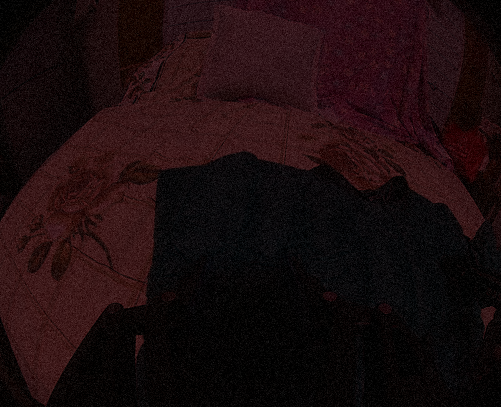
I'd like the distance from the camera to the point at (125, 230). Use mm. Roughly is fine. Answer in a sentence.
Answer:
The image puts the point at (125, 230) at a depth of 185 mm.
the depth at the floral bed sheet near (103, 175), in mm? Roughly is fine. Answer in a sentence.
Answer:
Along the camera's viewing axis, the floral bed sheet near (103, 175) is 249 mm out.
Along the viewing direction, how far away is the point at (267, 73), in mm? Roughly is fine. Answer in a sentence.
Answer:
In camera coordinates, the point at (267, 73) has a depth of 497 mm.
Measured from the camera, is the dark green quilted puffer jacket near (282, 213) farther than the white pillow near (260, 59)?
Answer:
No
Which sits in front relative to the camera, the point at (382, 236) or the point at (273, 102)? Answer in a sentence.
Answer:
In the depth comparison of the point at (382, 236) and the point at (273, 102), the closer one is the point at (382, 236).
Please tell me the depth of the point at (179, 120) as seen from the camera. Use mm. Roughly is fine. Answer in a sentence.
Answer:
From the viewpoint of this photo, the point at (179, 120) is 391 mm away.
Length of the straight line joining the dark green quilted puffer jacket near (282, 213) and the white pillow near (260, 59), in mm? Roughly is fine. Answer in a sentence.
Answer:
The straight-line distance between the dark green quilted puffer jacket near (282, 213) and the white pillow near (260, 59) is 571 mm.
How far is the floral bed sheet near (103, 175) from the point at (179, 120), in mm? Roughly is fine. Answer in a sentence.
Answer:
The distance from the floral bed sheet near (103, 175) to the point at (179, 120) is 221 mm.
